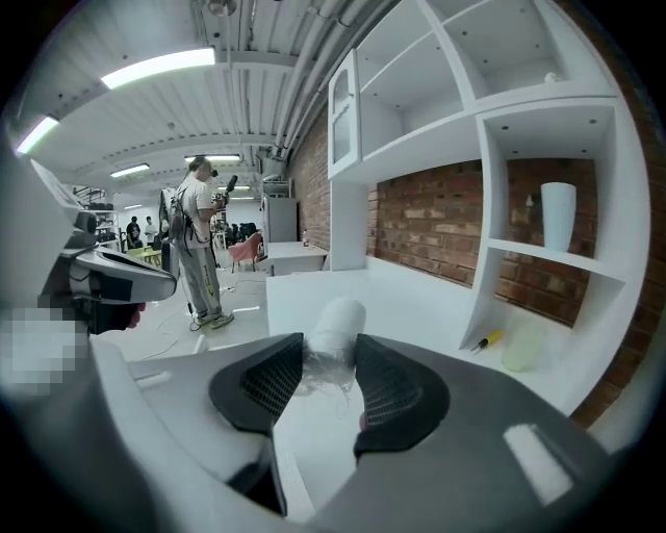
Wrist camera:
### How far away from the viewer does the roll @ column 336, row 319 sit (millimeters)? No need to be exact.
About 110 mm.

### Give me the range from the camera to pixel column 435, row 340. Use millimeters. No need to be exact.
About 324 mm.

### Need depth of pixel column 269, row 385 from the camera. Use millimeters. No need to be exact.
About 62 mm.

